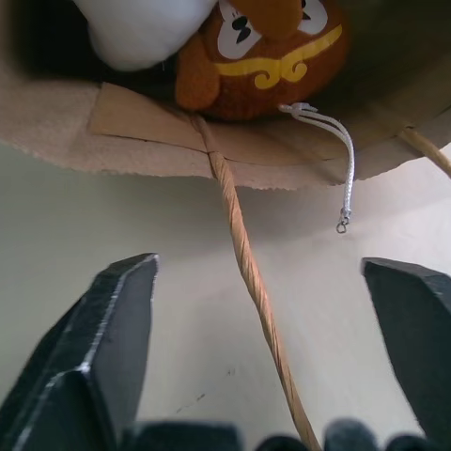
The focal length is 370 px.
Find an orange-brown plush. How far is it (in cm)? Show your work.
Position in the image: (238, 72)
Opposite edges: (178, 60), (344, 60)
Span in the image = 344 - 178 = 166 px
True span ~ 7.1 cm
Distance = focal length * true span / span in the image = 370 * 7.1 / 166 = 15.8 cm
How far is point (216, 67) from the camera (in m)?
0.150
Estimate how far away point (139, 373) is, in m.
0.078
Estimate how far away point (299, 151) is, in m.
0.160
